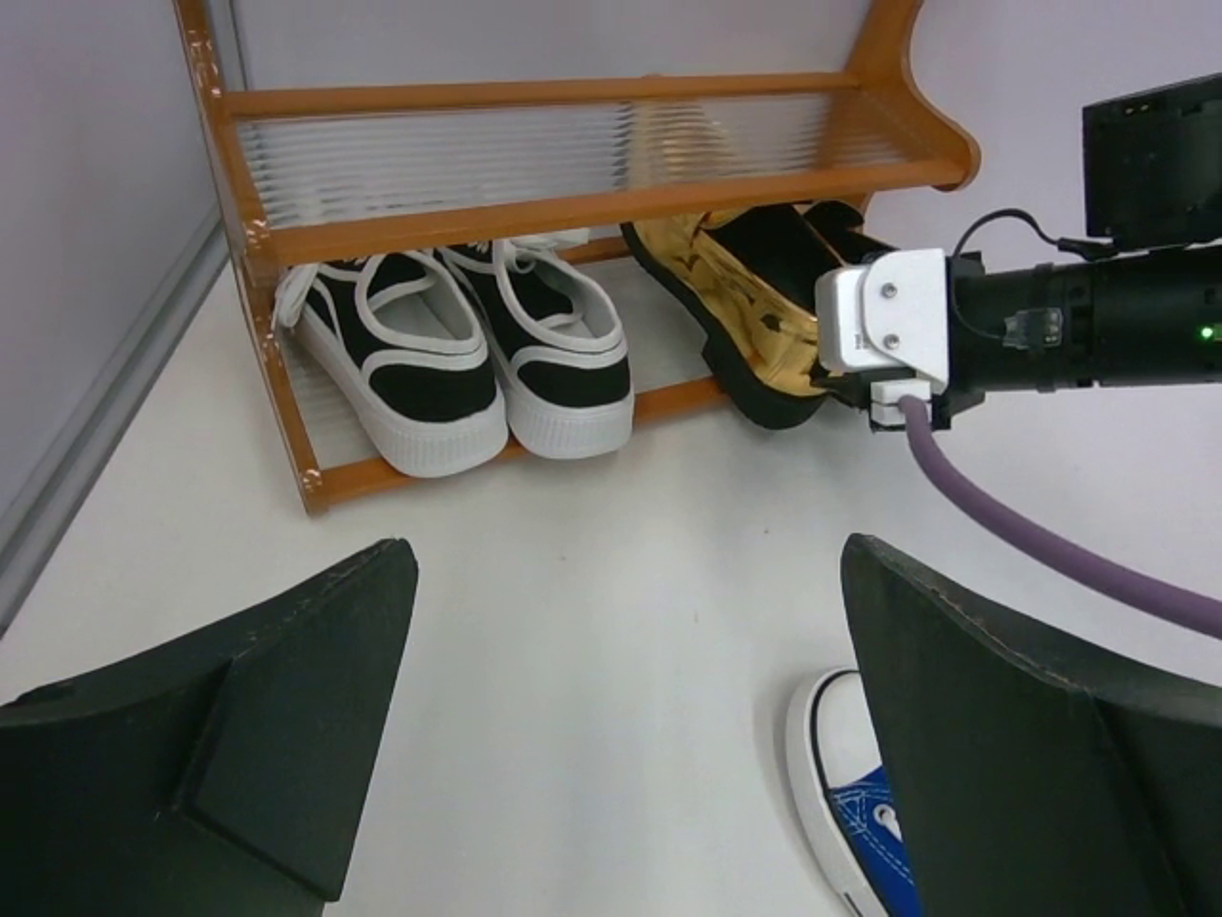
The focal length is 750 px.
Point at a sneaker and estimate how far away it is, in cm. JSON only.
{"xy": [388, 323], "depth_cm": 41.6}
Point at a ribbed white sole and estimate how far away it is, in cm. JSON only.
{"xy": [422, 449], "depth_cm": 41.8}
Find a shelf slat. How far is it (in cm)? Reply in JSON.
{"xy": [358, 100], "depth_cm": 44.0}
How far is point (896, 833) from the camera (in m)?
0.348
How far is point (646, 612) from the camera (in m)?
0.437
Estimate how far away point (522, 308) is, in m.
0.450
